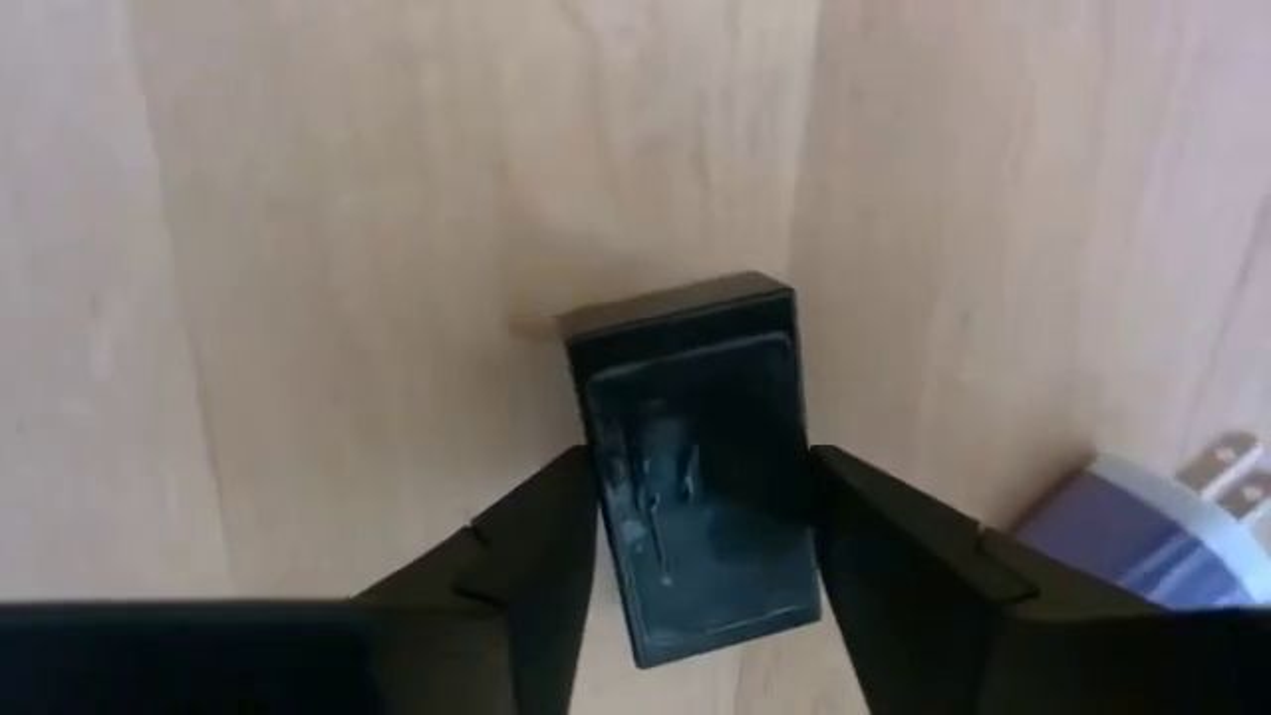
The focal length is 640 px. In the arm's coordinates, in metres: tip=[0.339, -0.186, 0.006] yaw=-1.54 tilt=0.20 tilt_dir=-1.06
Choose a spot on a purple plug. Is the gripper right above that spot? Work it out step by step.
Purple plug: at (1152, 521)
Spot straight below the gripper: (699, 470)
Error right in the image ≈ 0.078 m
Error up in the image ≈ -0.009 m
Image right, in the arm's axes = (cos(yaw), sin(yaw)) = (cos(-1.54), sin(-1.54)) = (0.031, -1.000)
Image up, in the arm's axes = (-sin(yaw), cos(yaw)) = (1.000, 0.031)
Move = error right × image right + error up × image up = 0.078 × (0.031, -1.000) + (-0.009) × (1.000, 0.031) = (-0.007, -0.078) m
Goal = tip + move = (0.339, -0.186) + (-0.007, -0.078) = (0.332, -0.264) m
Distance to move = √((-0.007)² + (-0.078)²) = 0.078 m
Lined up (within 0.02 m)? 0.078 ≥ 0.02, so no
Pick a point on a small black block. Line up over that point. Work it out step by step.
Small black block: at (696, 461)
Spot straight below the gripper: (699, 470)
Error right in the image ≈ -0.004 m
Error up in the image ≈ 0.006 m
Image right, in the arm's axes = (cos(yaw), sin(yaw)) = (cos(-1.54), sin(-1.54)) = (0.031, -1.000)
Image up, in the arm's axes = (-sin(yaw), cos(yaw)) = (1.000, 0.031)
Move = error right × image right + error up × image up = -0.004 × (0.031, -1.000) + 0.006 × (1.000, 0.031) = (0.006, 0.004) m
Goal = tip + move = (0.339, -0.186) + (0.006, 0.004) = (0.345, -0.182) m
Distance to move = √(0.006² + 0.004²) = 0.007 m
Lined up before moving (within 0.02 m)? 0.007 < 0.02, so yes
